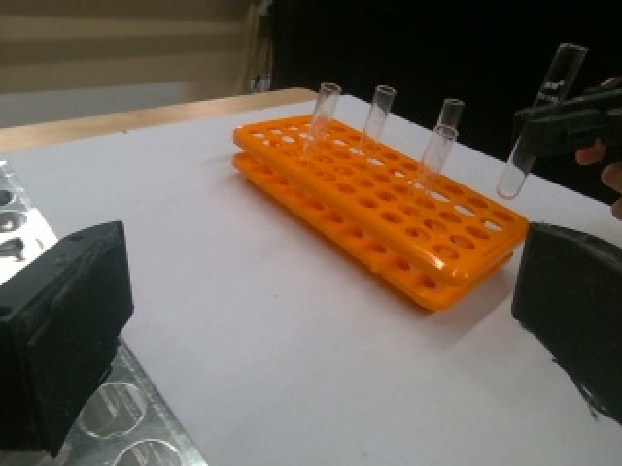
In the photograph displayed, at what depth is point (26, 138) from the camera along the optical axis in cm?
43.7

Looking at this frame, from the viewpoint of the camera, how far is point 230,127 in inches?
20.13

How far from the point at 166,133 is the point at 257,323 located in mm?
291

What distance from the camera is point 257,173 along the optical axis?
38.5 centimetres

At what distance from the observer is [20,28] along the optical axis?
4.037ft

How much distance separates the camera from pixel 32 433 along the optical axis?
61 millimetres

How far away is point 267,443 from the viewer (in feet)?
0.67

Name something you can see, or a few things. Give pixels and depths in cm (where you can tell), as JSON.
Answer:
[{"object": "orange rack", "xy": [381, 204], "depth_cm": 32.2}, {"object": "clear glass test tube", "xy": [562, 76]}]

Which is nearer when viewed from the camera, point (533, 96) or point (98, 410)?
point (98, 410)

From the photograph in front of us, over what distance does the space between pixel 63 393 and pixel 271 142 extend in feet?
1.11

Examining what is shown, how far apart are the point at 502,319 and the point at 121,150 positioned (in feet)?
1.23

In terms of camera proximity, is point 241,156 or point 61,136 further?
point 61,136

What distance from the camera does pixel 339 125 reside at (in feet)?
1.46

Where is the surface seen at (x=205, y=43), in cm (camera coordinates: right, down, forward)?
(-43.6, -78.0, 170.1)

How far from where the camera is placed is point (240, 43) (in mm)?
1813

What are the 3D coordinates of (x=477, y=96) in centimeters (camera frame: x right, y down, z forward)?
(45.0, -37.3, 118.2)

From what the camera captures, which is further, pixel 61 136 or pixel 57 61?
pixel 57 61

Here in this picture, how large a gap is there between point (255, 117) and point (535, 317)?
50.9 centimetres
